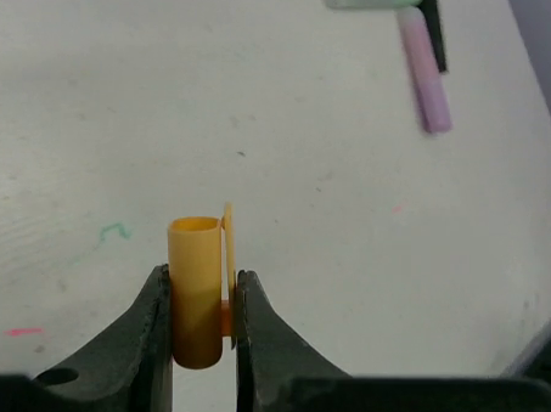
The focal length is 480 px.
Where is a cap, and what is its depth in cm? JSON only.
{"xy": [196, 288], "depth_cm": 12.8}
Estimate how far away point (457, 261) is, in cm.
40.5
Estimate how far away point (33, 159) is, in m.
0.23
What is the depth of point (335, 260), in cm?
32.6
